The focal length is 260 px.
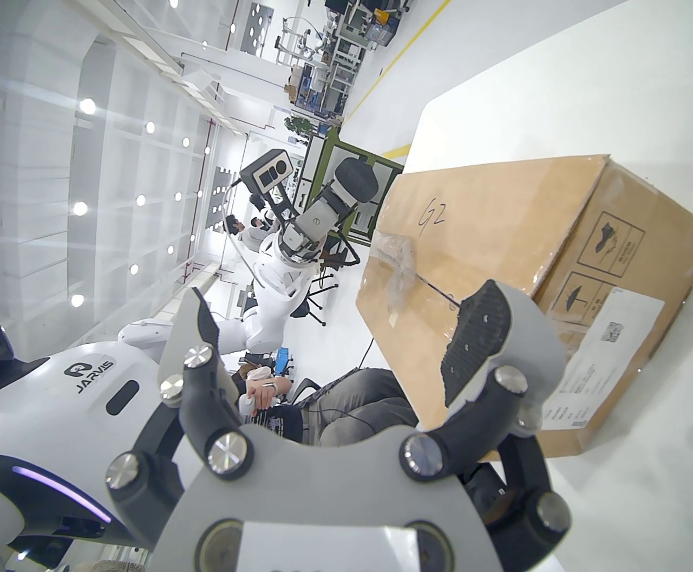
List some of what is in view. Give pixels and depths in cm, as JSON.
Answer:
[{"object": "white paper label", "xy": [601, 357], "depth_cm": 18.9}]

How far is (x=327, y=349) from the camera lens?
3140 mm

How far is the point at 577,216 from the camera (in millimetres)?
141

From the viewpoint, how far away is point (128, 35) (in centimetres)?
347.3

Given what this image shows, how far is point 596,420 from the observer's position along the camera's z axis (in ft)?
0.722

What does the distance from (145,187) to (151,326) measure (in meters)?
5.746

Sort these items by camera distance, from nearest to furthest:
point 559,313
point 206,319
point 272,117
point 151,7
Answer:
point 206,319 < point 559,313 < point 151,7 < point 272,117

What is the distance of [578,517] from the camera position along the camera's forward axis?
0.219 metres

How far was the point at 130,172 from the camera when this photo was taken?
4.453m

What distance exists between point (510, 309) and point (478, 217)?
168mm

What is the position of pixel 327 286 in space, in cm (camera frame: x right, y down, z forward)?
(-22.6, 18.2, 379.9)

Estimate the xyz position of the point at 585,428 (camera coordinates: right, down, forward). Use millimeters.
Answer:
(228, 145, 222)

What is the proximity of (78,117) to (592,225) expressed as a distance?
5585 millimetres

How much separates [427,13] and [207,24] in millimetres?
5015

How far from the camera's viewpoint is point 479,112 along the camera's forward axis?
497mm

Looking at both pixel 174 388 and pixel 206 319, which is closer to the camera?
pixel 174 388

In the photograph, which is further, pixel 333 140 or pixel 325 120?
pixel 325 120

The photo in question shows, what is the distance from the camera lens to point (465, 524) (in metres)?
0.045
